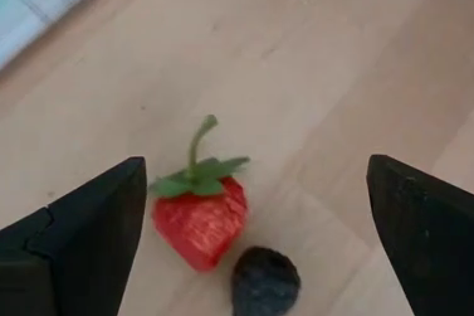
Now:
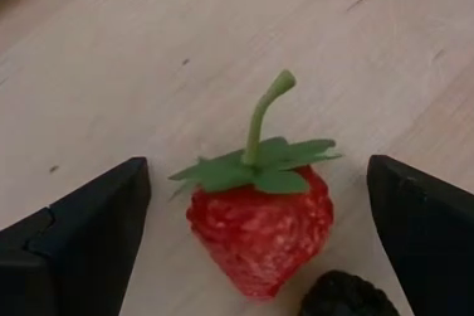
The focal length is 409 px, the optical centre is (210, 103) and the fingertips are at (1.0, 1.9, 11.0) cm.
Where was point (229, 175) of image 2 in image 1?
[176, 186]
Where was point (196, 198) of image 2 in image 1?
[157, 203]
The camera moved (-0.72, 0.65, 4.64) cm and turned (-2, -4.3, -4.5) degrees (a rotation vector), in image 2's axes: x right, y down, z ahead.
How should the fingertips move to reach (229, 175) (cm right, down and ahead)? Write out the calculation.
Match in image 1: (176, 186)
Lens distortion: small
Corrected for the turn = (176, 186) rotated by (2, 4.3, 4.5) degrees = (201, 169)
Shift in x = 201 − 229 = -28 px
Pixels from centre = 201 − 210 = -9 px
Depth = (focal length × move right − pixels from centre × move ahead) / shift = (409 × (-0.72) − (-9) × 4.64) / (-28) = (-294.48 − (-41.76)) / (-28) = -252.72 / (-28) = 9.0 cm
Right of the camera = (x − centre x) × depth / focal length = (229 − 210) × 9.0 / 409 = 0.4 cm
Down from the camera = (y − centre y) × depth / focal length = (175 − 103) × 9.0 / 409 = 1.6 cm
From the fingertips = (right, down, depth) − fingertips = (0.4, 1.6, 9.0) − (1.0, 1.9, 11.0) = (-0.6, -0.3, -2.0) cm
Would closing now pinch that exact spot? yes
